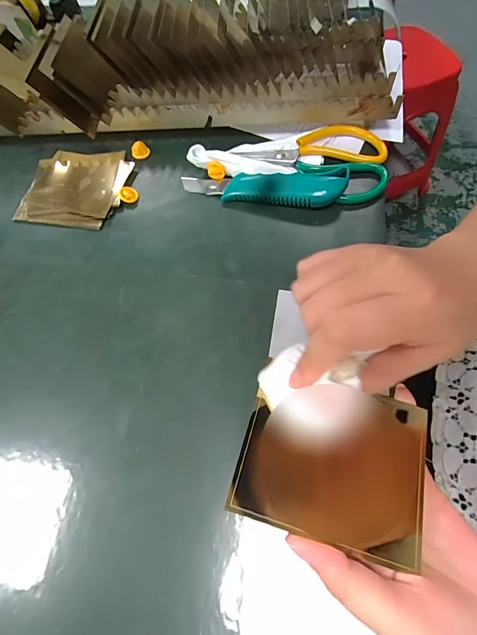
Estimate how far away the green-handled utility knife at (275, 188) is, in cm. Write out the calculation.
Opposite edges: (185, 189), (346, 189)
True span across the line of sight ≈ 17.2 cm
Span in the image = 346 − 185 = 161 px
Focal length ≈ 350 px
Distance = focal length × true span ÷ span in the image = 350 × 17.2 ÷ 161 = 37.4 cm
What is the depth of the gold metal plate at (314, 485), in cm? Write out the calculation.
Opposite edges: (226, 496), (423, 496)
True span across the line of sight ≈ 10.9 cm
Span in the image = 423 − 226 = 197 px
Distance = focal length × true span ÷ span in the image = 350 × 10.9 ÷ 197 = 19.4 cm
